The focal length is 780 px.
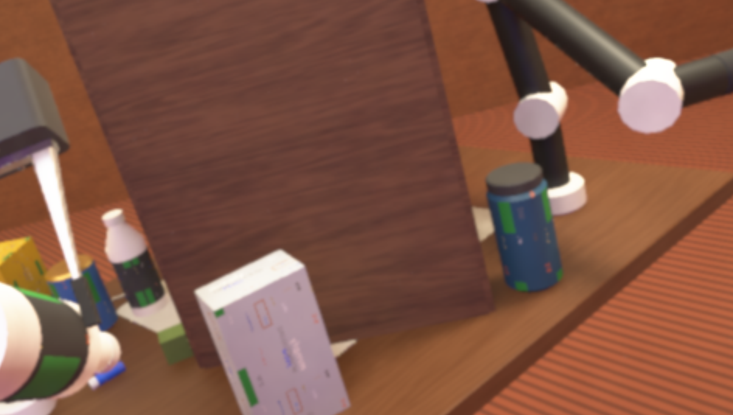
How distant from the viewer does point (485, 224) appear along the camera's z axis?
3.731ft

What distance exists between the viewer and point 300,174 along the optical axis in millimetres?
860

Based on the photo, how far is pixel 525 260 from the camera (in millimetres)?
924

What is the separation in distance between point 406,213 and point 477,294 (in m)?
0.130

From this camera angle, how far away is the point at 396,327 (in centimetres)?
93.6

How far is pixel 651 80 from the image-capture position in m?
0.810

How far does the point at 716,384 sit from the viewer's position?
1930 millimetres

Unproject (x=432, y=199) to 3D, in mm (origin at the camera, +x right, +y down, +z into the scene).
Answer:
(71, -8, 869)

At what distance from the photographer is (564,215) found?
1105 millimetres

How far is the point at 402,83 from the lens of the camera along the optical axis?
81.7 cm

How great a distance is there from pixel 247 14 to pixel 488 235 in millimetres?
487

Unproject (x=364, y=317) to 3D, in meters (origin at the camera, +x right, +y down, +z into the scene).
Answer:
(-0.003, 0.131, 0.931)

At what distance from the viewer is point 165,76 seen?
81.7cm

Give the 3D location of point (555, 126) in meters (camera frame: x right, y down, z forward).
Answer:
(0.243, -0.104, 1.053)

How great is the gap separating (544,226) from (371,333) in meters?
0.234
